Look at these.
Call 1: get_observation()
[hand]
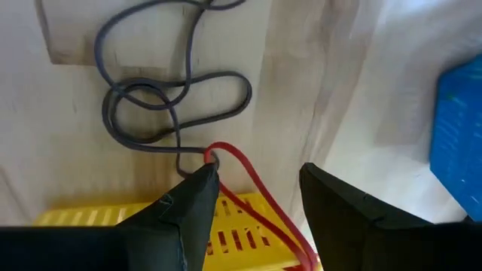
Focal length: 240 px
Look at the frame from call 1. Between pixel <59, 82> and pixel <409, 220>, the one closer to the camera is pixel <409, 220>.
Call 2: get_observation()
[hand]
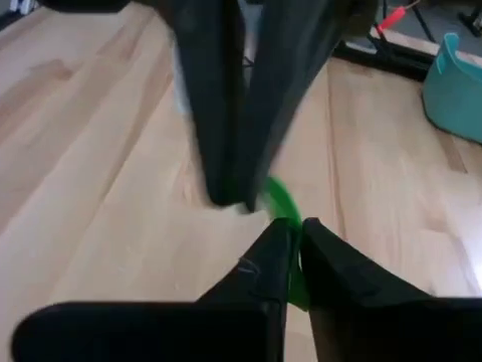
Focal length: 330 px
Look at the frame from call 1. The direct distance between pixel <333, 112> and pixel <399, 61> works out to 5 cm.
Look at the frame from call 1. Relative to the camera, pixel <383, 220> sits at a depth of 6 cm.
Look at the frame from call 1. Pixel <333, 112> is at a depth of 14 cm.
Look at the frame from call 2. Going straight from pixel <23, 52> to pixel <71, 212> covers 22 cm.
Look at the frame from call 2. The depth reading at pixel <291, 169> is 30 cm.
